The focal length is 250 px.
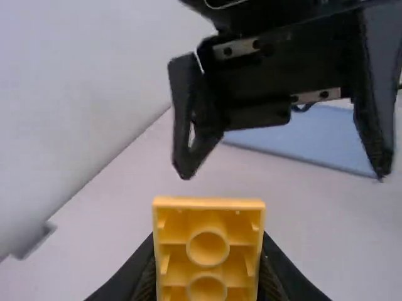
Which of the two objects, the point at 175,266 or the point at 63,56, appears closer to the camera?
the point at 175,266

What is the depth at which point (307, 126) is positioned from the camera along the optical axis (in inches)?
25.12

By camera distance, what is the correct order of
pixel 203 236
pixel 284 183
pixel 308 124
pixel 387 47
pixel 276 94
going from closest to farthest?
pixel 203 236 → pixel 387 47 → pixel 276 94 → pixel 284 183 → pixel 308 124

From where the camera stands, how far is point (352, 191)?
467mm

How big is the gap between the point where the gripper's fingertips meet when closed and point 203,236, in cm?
2.6

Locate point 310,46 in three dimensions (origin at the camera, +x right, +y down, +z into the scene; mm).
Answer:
(60, -62, 141)

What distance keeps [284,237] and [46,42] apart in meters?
0.50

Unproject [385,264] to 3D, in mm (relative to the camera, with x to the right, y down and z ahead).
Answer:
(264, 165, 357)

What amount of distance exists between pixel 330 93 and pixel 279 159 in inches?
15.86

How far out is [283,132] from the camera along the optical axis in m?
0.62

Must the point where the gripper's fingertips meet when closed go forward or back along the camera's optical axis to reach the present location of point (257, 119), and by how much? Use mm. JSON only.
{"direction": "forward", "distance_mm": 84}

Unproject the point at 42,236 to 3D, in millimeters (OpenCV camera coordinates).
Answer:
(-280, 142, 414)

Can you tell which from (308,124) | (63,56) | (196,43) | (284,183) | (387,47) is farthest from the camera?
(196,43)

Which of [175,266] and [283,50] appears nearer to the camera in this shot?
[175,266]

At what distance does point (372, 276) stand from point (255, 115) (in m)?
0.33

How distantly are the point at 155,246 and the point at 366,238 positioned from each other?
433mm

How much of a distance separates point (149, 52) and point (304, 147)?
452 mm

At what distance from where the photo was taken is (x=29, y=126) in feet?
1.29

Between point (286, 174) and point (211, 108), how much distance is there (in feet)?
1.26

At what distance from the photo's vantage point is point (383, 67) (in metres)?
0.10

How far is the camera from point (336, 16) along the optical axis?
12.6 cm

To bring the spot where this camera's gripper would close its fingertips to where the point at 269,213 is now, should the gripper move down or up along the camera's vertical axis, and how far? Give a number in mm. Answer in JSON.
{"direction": "down", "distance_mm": 73}

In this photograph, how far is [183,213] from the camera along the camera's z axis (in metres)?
0.07

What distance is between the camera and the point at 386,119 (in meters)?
0.09

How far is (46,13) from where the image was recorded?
37.8cm

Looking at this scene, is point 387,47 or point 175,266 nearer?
point 175,266

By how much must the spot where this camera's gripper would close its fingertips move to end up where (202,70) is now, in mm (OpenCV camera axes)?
(-3, -87, 62)
